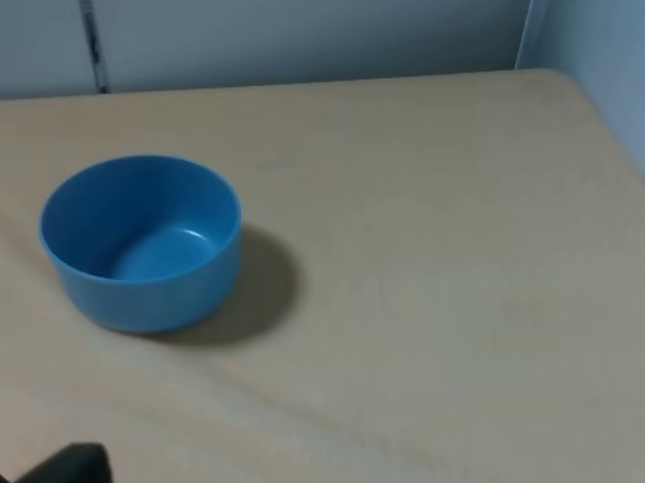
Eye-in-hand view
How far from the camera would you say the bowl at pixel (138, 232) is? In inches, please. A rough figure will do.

~21 in

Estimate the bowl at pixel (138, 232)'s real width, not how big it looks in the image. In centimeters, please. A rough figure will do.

~11 cm

